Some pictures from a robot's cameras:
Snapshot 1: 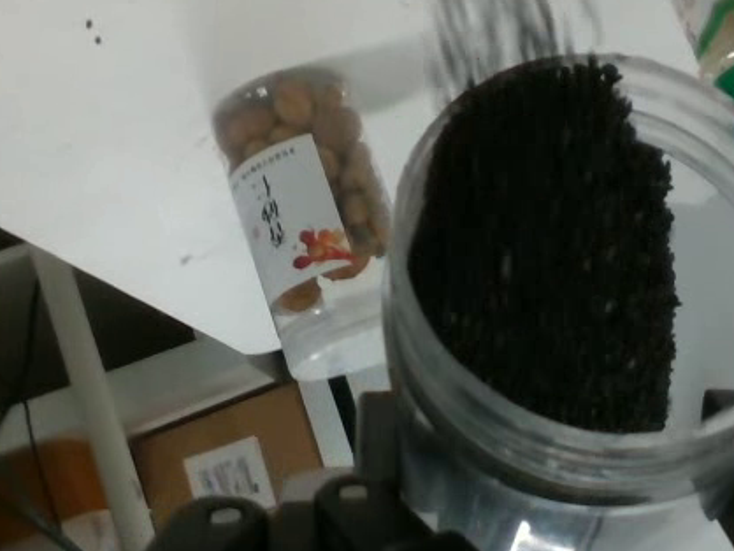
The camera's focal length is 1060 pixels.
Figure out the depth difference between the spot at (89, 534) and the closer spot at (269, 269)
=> Looks like 81.5 cm.
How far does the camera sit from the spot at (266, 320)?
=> The depth is 79.0 cm.
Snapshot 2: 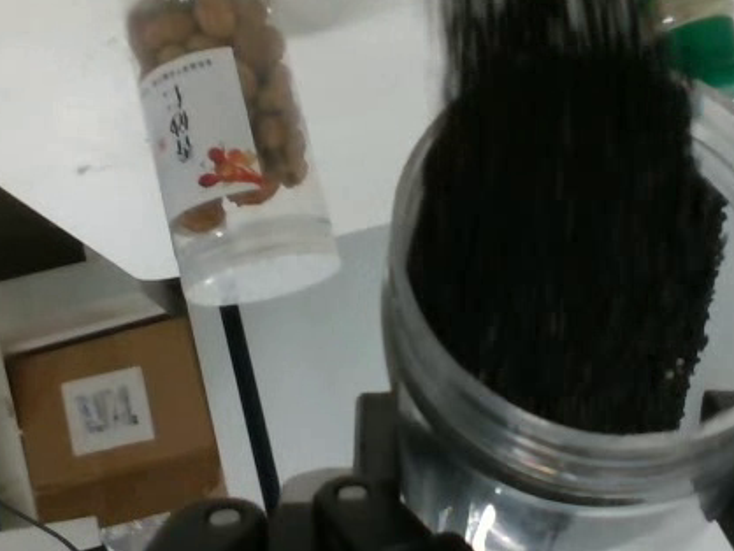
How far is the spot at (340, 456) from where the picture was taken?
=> 112.4 cm or so.
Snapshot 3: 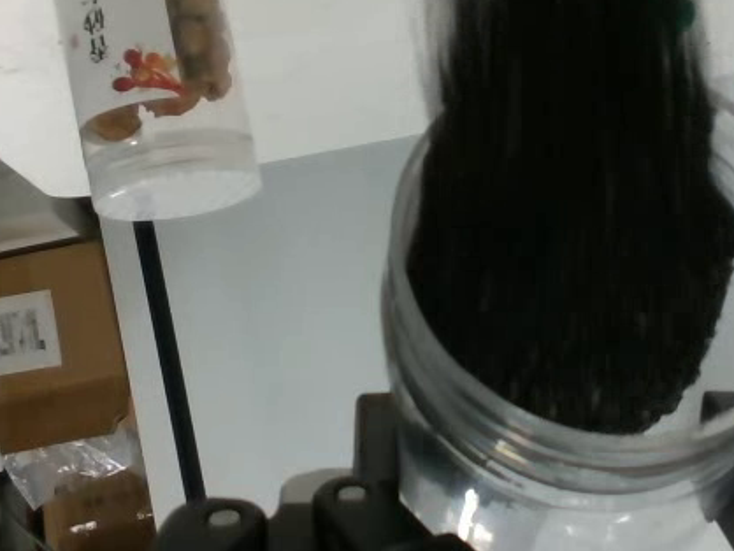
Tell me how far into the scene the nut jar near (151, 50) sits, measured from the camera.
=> Its depth is about 38.8 cm.
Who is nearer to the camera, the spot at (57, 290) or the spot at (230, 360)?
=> The spot at (230, 360).
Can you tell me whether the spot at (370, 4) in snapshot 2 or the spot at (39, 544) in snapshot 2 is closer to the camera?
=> It's the spot at (370, 4) in snapshot 2.
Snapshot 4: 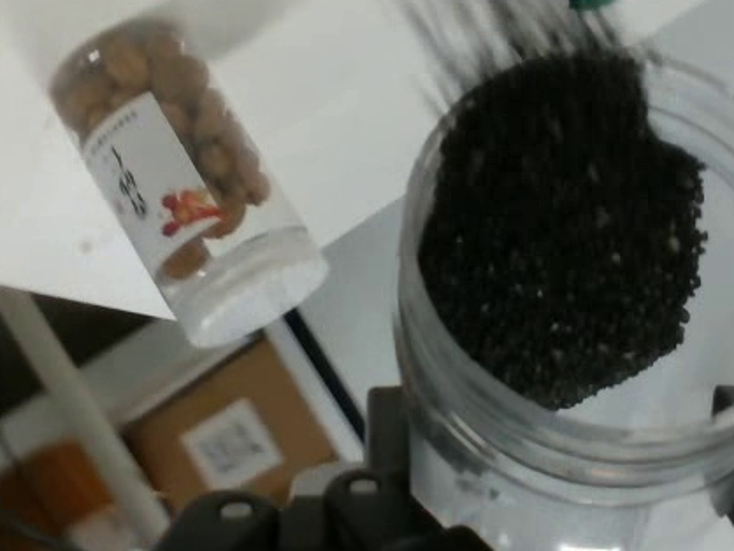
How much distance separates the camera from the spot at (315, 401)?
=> Estimated at 119.6 cm.
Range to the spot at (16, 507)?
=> The depth is 126.4 cm.
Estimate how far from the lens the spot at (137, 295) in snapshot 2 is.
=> About 123.1 cm.
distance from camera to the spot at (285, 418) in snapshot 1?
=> Somewhere near 135.7 cm.
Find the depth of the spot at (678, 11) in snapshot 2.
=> It's roughly 38.2 cm from the lens.
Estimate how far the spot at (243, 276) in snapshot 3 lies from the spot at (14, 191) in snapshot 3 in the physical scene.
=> Around 27.5 cm, point to point.
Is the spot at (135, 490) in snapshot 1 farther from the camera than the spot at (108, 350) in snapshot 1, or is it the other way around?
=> I think the spot at (108, 350) in snapshot 1.
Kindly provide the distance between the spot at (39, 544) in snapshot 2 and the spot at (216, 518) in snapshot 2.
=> Roughly 94.0 cm in a straight line.
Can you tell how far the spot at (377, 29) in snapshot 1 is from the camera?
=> That's 43.6 cm.
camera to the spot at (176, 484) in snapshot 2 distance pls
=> That's 130.5 cm.
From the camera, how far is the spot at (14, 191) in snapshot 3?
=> Maybe 118.0 cm.
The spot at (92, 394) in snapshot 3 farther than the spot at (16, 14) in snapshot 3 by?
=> Roughly 78.6 cm.
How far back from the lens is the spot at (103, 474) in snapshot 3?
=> I'd say 142.6 cm.
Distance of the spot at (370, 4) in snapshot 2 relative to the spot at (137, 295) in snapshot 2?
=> Around 81.0 cm, point to point.
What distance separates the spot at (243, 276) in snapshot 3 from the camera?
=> Its depth is about 112.4 cm.
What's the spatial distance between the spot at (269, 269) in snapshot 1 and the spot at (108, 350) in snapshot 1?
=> Roughly 107.5 cm in a straight line.
